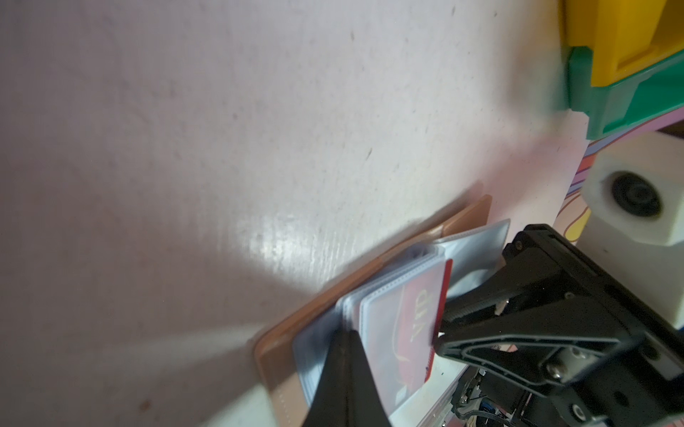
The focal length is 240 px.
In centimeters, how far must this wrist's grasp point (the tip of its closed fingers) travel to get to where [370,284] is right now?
2.6

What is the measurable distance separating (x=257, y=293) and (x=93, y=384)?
3.6 cm

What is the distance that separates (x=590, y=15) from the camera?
0.145 m

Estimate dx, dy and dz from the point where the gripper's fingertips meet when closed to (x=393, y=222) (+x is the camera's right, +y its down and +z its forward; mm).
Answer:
(22, -46, 8)

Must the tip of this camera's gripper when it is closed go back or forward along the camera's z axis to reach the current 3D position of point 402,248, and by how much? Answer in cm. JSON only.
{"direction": "forward", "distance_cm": 1.9}

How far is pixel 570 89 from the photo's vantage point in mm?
229

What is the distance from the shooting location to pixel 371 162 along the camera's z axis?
81mm

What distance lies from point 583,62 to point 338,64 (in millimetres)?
237

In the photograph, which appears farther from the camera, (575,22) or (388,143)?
(575,22)

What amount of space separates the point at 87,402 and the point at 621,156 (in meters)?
0.193

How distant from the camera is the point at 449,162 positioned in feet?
0.377

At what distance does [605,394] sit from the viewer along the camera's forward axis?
13.3 centimetres

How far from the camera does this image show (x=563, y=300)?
0.418 ft

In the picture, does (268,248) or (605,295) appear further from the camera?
(605,295)

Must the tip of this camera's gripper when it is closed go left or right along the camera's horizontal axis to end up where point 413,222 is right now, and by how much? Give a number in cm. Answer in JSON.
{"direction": "right", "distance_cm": 3.4}

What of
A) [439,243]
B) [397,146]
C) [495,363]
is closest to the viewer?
[397,146]

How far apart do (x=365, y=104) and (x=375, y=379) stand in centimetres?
12.1

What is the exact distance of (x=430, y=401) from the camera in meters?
0.283

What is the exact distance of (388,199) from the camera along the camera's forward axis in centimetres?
9.4

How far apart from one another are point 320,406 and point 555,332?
0.129 metres

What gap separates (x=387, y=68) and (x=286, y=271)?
0.066 meters

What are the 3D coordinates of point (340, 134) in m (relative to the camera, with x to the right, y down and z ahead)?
(-0.001, -0.020, 0.069)

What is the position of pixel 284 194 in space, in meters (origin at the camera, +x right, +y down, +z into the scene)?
(-0.016, -0.004, 0.064)

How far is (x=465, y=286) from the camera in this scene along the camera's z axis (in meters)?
0.155

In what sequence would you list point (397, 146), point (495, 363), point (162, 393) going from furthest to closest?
point (495, 363) > point (397, 146) > point (162, 393)

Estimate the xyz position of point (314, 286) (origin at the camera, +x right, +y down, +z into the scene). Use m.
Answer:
(-0.010, 0.026, 0.085)
